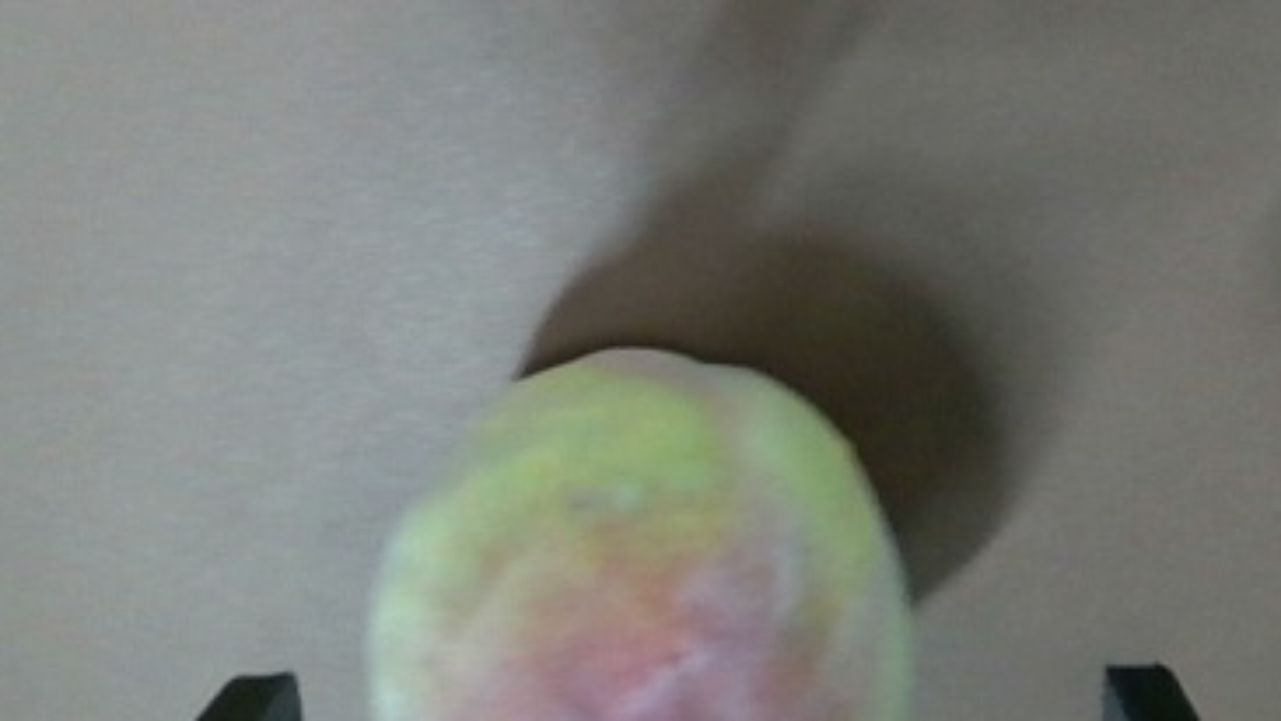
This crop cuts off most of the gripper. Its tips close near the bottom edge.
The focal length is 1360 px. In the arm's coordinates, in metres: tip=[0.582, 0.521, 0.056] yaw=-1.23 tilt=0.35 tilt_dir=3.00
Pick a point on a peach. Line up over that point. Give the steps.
Peach: pixel (642, 614)
Going straight down, the gripper lands at: (706, 694)
Error right in the picture ≈ -0.007 m
Error up in the picture ≈ 0.014 m
Picture right, in the arm's axes = (cos(yaw), sin(yaw)) = (cos(-1.23), sin(-1.23)) = (0.334, -0.942)
Picture up, in the arm's axes = (-sin(yaw), cos(yaw)) = (0.942, 0.334)
Move = error right * picture right + error up * picture up = -0.007 * (0.334, -0.942) + 0.014 * (0.942, 0.334) = (0.011, 0.011) m
Goal = tip + move = (0.582, 0.521) + (0.011, 0.011) = (0.593, 0.532) m
Length of the move = sqrt(0.011^2 + 0.011^2) = 0.016 m
Already lined up (within 0.02 m)? 0.016 < 0.02, so yes
